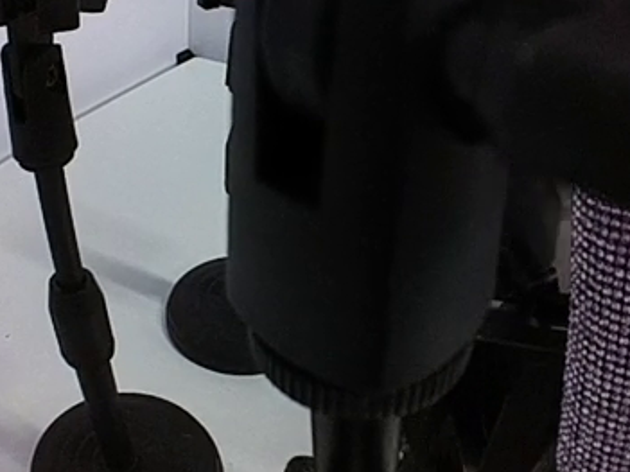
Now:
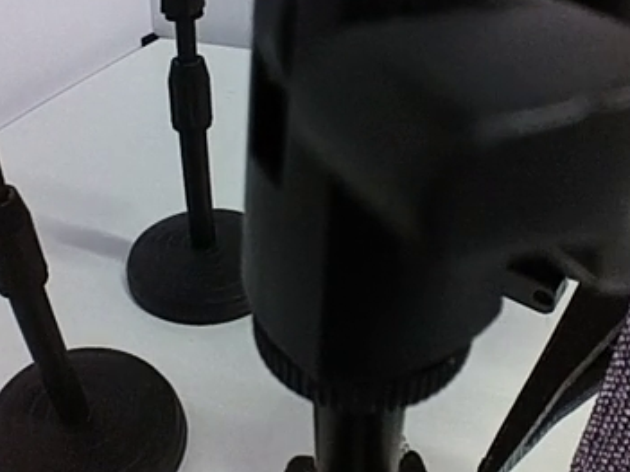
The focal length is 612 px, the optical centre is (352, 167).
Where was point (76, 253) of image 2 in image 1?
[113, 288]
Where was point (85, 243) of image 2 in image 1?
[123, 278]
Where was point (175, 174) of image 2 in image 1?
[211, 212]
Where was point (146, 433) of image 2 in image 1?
out of view
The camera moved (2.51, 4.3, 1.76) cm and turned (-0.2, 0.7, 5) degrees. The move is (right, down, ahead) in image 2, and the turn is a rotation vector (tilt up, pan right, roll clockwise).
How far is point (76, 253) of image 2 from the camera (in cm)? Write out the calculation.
In image 1: (113, 288)
Lens distortion: too large to triangulate
Depth by eye ≈ 41.2 cm
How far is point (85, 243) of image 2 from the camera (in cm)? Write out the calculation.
In image 1: (123, 278)
Lens distortion: too large to triangulate
Depth by eye ≈ 42.2 cm
